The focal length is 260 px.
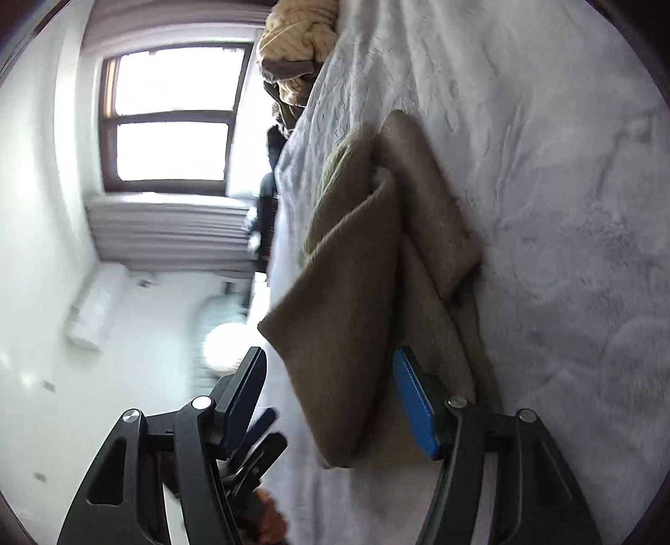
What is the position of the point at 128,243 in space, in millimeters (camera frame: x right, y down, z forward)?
(-1898, -395, 1881)

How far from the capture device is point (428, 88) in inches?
4.75

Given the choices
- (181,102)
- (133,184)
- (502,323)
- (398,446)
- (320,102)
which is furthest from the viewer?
(133,184)

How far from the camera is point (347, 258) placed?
141 mm

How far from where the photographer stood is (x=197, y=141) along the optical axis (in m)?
1.681

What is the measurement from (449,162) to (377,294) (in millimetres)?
83

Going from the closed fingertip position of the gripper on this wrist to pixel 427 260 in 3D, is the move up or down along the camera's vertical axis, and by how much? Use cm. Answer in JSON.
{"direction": "up", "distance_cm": 4.9}

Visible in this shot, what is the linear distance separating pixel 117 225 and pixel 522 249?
2.634 meters

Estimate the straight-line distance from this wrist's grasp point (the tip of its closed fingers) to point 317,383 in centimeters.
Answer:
3.5

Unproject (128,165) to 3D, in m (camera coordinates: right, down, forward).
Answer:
(-1.817, -1.083, 1.620)

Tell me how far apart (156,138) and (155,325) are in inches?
63.18

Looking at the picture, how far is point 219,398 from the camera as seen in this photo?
3.13 inches

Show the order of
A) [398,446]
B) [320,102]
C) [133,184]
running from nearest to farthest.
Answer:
[398,446], [320,102], [133,184]

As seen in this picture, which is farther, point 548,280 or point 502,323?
point 502,323

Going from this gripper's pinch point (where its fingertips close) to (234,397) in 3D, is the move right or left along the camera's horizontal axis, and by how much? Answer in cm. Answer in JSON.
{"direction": "left", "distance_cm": 3.4}

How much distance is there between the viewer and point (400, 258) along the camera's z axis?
0.466 ft

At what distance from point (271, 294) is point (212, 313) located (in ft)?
4.249

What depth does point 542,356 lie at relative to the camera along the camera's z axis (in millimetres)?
61

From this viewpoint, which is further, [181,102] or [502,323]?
[181,102]

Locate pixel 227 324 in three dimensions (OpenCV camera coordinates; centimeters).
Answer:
(-68.3, 26.4, 163.8)

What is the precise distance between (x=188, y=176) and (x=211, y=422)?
94.39 inches

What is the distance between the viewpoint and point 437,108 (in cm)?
11.7

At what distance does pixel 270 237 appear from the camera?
892 millimetres

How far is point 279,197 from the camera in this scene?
0.829 metres

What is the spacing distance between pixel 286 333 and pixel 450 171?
0.456 ft

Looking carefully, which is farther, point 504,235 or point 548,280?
point 504,235

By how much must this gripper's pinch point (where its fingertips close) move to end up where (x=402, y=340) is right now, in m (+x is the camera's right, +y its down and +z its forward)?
(0.041, -0.005, 0.013)
